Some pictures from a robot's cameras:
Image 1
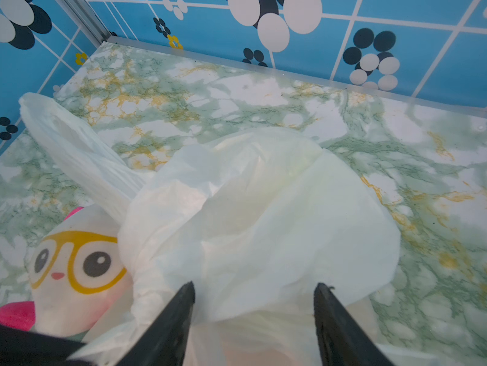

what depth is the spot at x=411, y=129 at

Looks like 24.4 centimeters.

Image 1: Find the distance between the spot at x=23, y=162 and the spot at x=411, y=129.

Just about 62.6 centimeters.

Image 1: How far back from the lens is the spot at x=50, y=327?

Somewhere near 18.4 centimeters.

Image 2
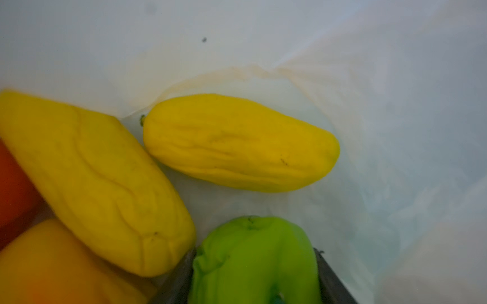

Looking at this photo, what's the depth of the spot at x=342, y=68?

Roughly 16.9 centimeters.

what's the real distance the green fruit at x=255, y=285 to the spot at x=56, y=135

Roughly 10.8 centimeters in a straight line.

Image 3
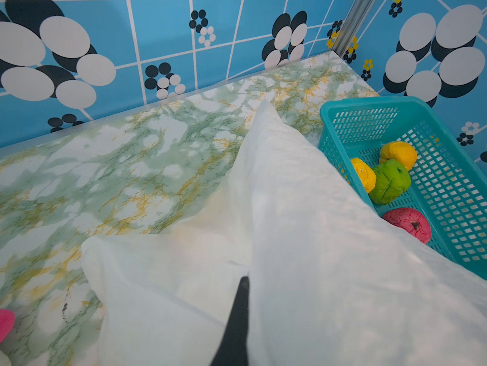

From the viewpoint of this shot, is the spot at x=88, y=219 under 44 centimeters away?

yep

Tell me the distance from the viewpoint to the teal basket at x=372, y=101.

The depth is 37.6 centimeters.

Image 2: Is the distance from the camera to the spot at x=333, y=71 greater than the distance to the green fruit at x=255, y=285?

yep

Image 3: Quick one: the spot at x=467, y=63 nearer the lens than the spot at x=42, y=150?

nope

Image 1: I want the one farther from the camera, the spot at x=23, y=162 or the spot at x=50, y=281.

The spot at x=23, y=162 lies farther out.

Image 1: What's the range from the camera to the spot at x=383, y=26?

Close to 23.5 centimeters.

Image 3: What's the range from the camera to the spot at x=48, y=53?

It's roughly 29.6 centimeters from the lens.

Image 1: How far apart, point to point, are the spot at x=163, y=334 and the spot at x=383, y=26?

Approximately 34.3 centimeters.

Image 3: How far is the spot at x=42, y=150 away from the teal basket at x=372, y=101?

About 58.6 centimeters apart.

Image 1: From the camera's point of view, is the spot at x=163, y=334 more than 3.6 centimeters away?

yep

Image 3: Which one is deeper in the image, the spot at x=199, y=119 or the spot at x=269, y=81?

The spot at x=269, y=81 lies farther out.

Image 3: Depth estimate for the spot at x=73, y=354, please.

Its depth is about 25.8 centimeters.

